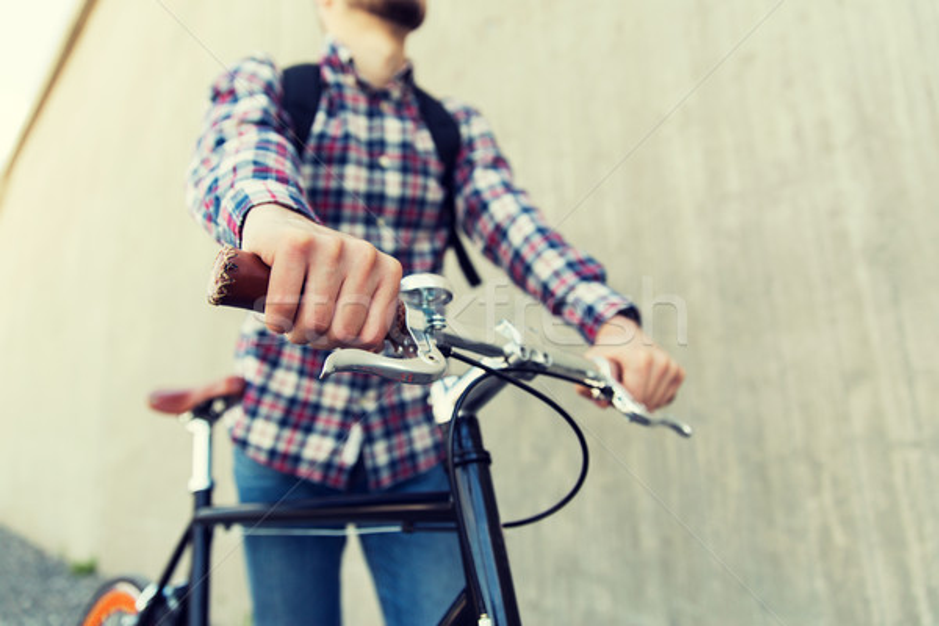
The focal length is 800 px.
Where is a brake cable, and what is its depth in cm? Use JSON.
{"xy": [540, 398], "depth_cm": 67.3}
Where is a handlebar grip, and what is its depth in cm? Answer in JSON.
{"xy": [252, 288], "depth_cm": 52.6}
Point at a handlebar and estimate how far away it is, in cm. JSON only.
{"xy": [434, 341], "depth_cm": 60.5}
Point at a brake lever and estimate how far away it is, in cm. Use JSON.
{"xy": [404, 337], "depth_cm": 60.2}
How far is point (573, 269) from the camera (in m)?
0.945
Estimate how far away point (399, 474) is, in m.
0.970
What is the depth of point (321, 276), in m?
0.540
